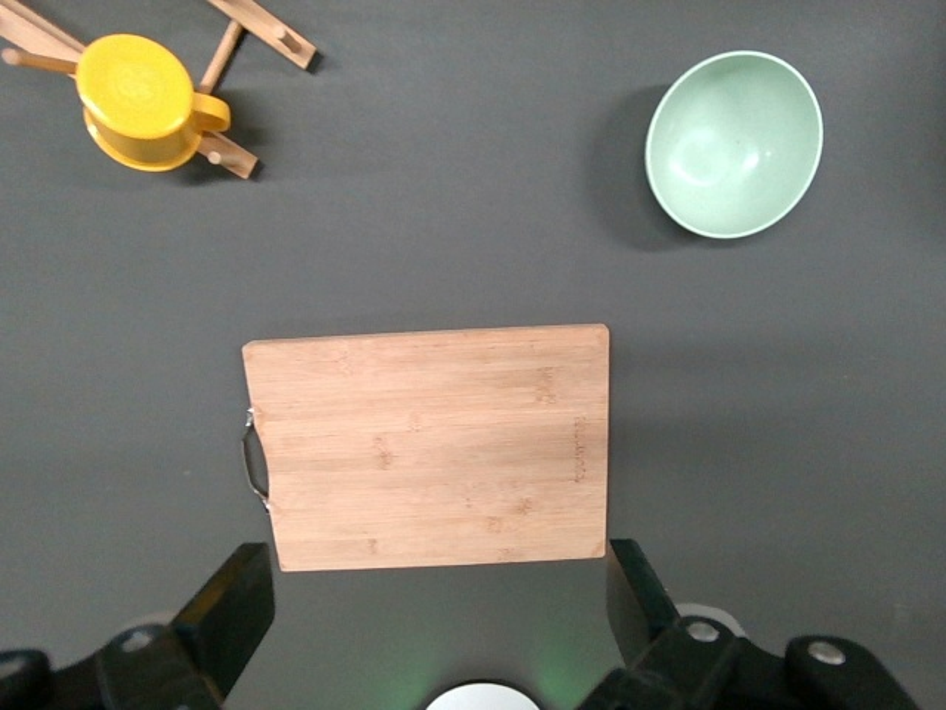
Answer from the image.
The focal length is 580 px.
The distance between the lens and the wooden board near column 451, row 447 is 21 inches.
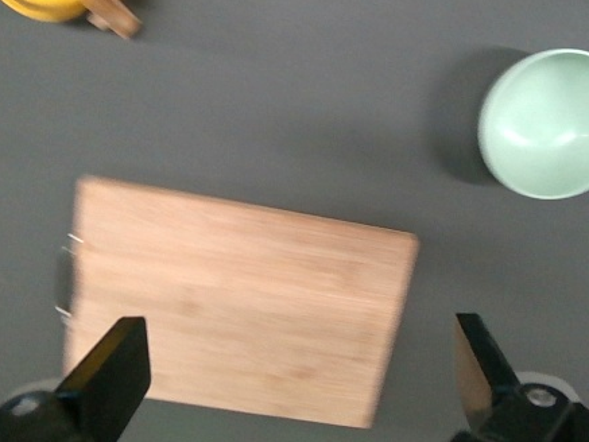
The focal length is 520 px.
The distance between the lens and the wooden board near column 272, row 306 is 21 inches.
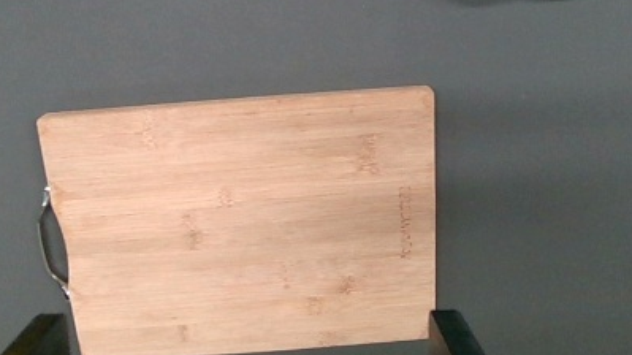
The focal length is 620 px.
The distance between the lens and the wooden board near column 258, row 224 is 21 inches.
